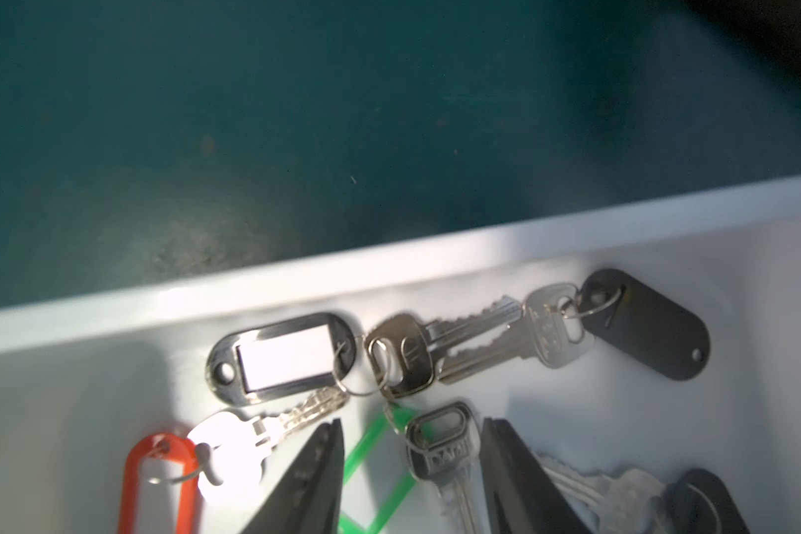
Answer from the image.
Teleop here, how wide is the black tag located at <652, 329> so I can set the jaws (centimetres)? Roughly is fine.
approximately 2 centimetres
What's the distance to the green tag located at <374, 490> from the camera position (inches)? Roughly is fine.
approximately 4 inches
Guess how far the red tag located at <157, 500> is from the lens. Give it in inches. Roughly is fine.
approximately 4 inches
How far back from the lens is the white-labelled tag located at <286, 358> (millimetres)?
approximately 107 millimetres
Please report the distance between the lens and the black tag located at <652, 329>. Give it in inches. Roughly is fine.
approximately 4 inches
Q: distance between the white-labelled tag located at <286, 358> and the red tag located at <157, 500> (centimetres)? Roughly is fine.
approximately 6 centimetres
